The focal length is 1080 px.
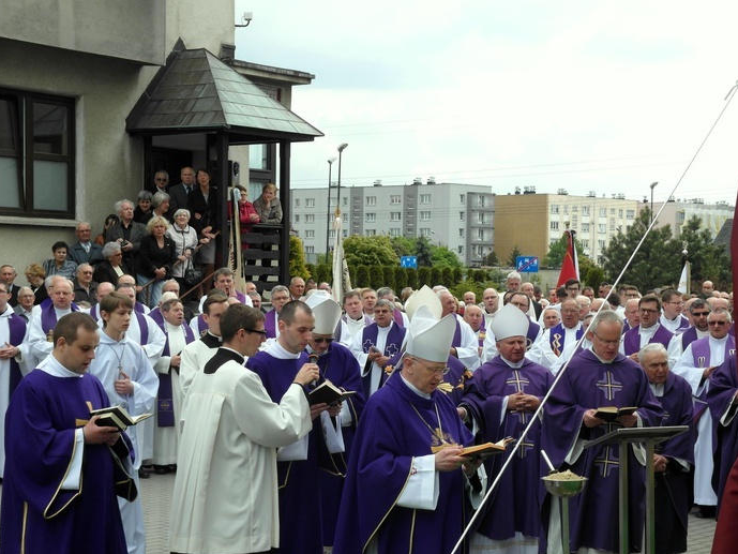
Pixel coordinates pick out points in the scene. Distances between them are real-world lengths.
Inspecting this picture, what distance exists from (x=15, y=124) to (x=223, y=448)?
38.2 feet

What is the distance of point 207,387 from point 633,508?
3.40 metres

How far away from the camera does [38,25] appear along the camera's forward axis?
637 inches

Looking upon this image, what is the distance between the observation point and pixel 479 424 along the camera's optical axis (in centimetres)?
843

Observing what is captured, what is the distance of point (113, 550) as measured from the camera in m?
6.69

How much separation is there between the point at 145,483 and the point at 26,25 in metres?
7.36

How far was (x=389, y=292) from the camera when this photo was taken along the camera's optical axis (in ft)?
49.1

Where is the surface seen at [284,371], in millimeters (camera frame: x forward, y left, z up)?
(7504, 589, -656)

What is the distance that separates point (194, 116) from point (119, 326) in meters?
9.23

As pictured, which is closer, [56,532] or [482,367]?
[56,532]

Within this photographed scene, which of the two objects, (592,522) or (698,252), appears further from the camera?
(698,252)

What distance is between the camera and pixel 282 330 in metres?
7.42

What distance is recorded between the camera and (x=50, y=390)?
21.2ft

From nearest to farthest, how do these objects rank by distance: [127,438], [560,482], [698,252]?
[560,482] → [127,438] → [698,252]

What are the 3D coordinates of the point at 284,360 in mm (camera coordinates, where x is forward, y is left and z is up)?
(7515, 590, -583)

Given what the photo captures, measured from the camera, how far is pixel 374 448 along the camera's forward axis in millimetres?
6167

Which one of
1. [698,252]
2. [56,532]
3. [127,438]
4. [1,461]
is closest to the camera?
[56,532]

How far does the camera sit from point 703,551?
998cm

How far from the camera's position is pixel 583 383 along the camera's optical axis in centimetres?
818

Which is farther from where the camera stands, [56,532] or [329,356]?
[329,356]

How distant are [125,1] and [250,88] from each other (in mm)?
2508

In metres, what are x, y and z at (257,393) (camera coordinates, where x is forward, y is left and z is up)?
(6.57, 0.68, -0.71)

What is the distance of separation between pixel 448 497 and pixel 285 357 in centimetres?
176
